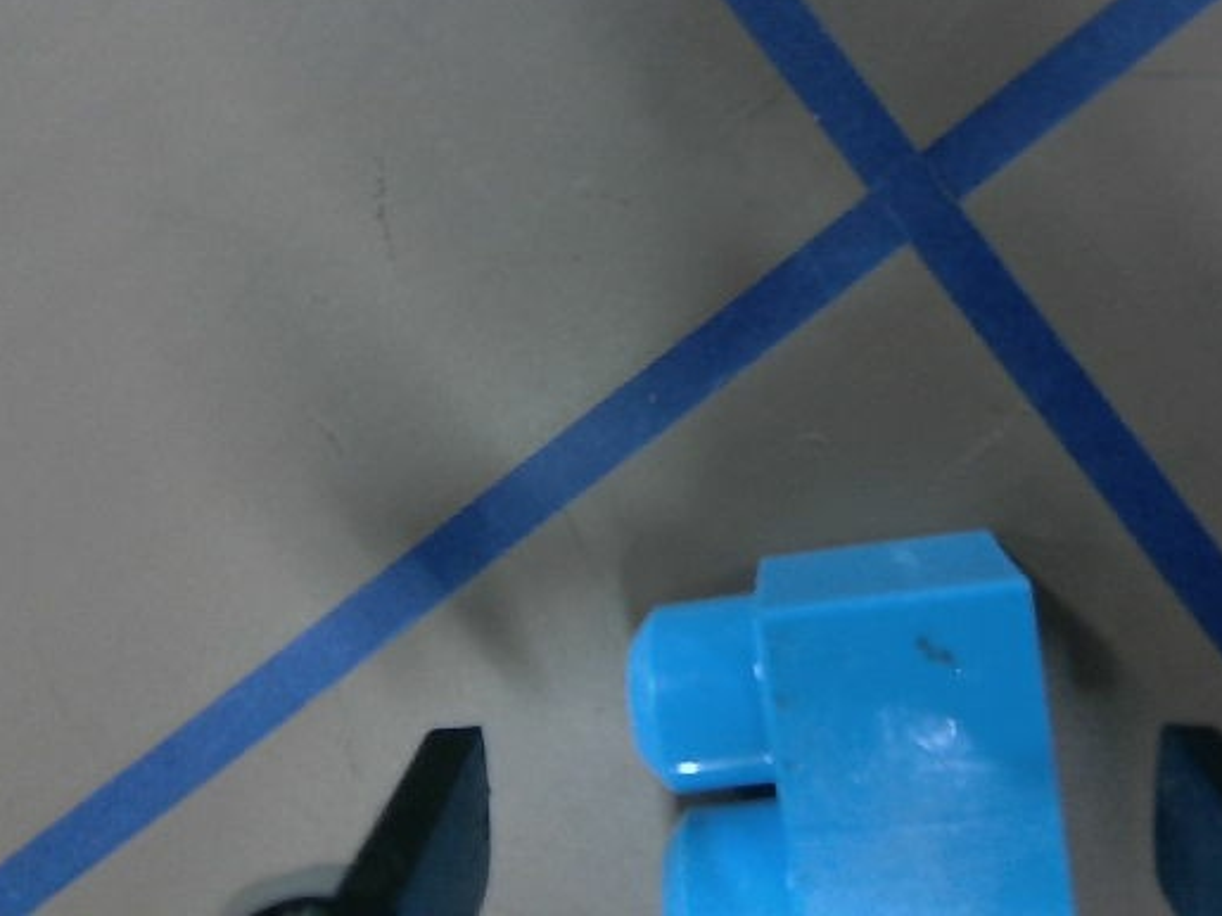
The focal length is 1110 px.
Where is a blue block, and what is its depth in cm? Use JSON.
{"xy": [872, 689], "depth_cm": 13.9}
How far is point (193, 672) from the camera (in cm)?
18.7
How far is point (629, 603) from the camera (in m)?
0.182
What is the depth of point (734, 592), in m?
0.181
